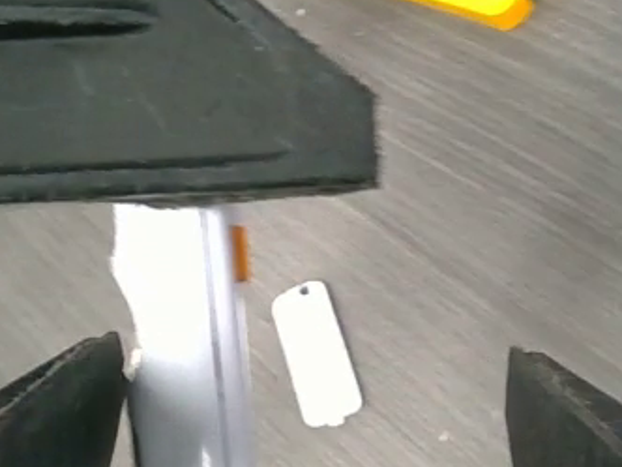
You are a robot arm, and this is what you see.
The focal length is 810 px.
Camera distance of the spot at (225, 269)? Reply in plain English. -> The range from the camera to the spot at (225, 269) is 12.5 centimeters.
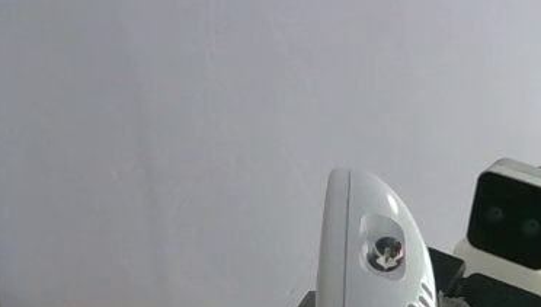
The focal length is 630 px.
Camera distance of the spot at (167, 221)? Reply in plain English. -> The range from the camera to the spot at (167, 221) is 76.1 centimeters.
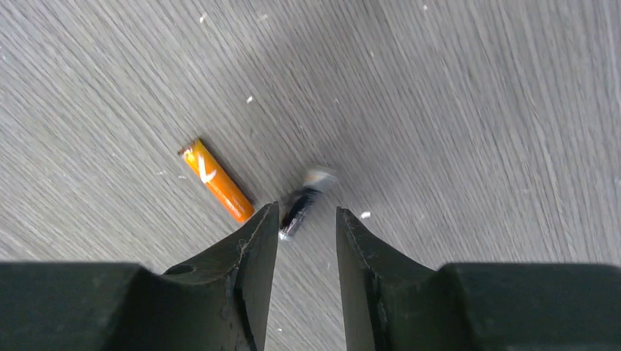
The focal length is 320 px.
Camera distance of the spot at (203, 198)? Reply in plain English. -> The range from the camera to the spot at (203, 198) is 15.4 centimeters.
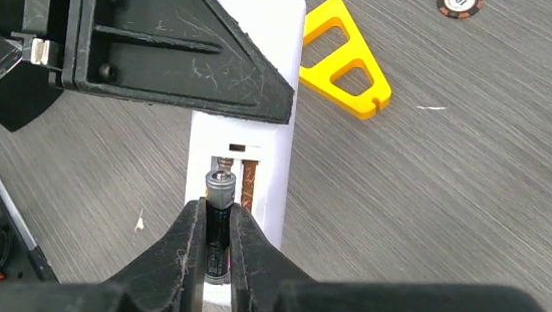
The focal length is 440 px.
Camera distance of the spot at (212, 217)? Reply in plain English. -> The range from the camera to the spot at (212, 217) is 13.9 centimeters.
